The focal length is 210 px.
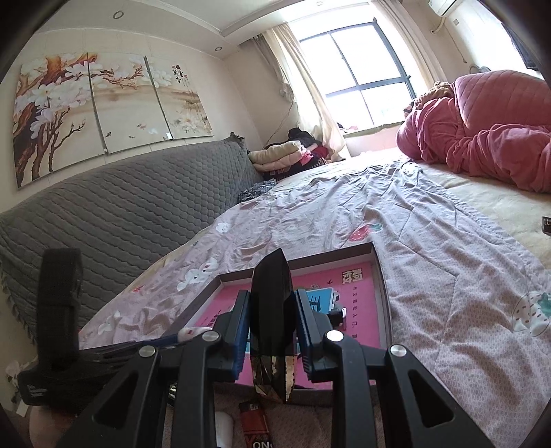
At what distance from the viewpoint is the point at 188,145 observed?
1.41m

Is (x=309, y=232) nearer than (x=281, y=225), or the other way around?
(x=309, y=232)

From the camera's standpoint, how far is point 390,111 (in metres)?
2.54

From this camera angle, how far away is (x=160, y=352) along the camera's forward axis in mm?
71

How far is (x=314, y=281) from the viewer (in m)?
0.32

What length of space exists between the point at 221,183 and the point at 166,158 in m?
0.47

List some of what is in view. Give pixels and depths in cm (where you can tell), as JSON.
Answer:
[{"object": "red lighter", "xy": [255, 424]}, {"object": "black packet", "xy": [271, 310], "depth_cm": 10.6}]

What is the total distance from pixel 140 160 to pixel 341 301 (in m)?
1.18

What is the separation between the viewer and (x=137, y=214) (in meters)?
0.84

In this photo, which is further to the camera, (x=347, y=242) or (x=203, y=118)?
(x=203, y=118)

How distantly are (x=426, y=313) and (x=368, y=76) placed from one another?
3.80 meters

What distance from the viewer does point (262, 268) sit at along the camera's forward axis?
0.12 metres

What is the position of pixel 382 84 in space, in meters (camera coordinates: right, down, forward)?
(1.761, -2.536, 2.369)

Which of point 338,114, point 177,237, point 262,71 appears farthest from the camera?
point 338,114

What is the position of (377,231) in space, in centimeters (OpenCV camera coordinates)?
(20.5, -1.9, 38.2)

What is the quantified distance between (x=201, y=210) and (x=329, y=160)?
1754 mm

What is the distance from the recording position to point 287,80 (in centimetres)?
221.3

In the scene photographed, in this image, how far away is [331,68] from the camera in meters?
2.52
